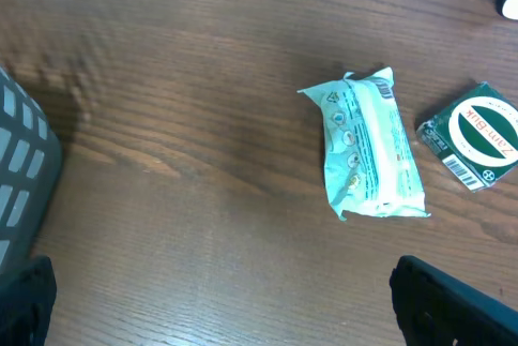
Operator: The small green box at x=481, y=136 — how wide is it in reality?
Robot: 2.5 inches
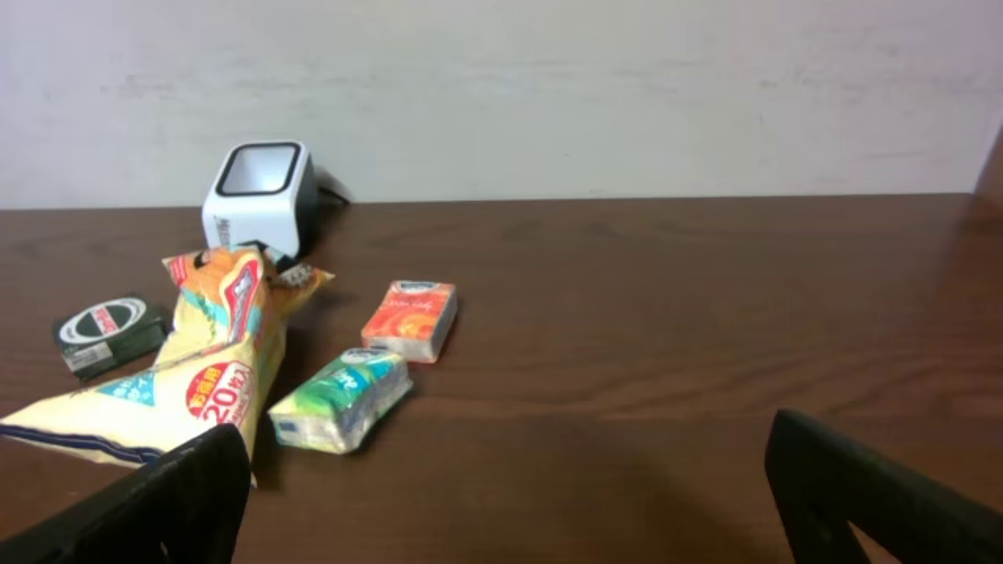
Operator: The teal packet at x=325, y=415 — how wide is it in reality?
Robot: 1.8 inches
